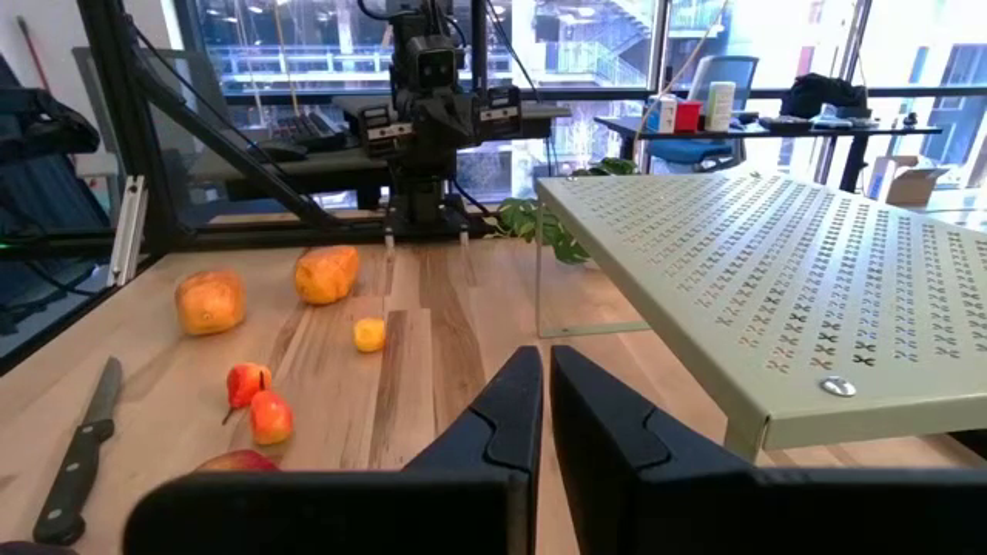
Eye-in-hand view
The physical width of the fruit near (327,267) comes out to 7 cm.
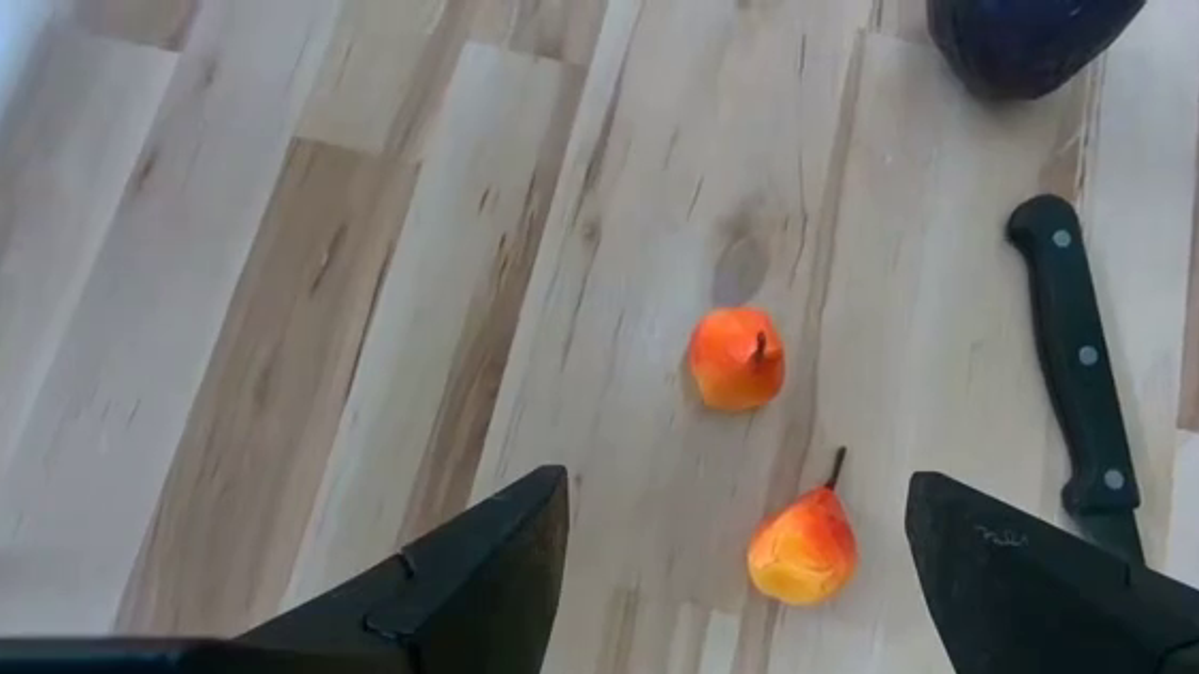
The physical width of the small fruit near (734,342) comes out to 3 cm.
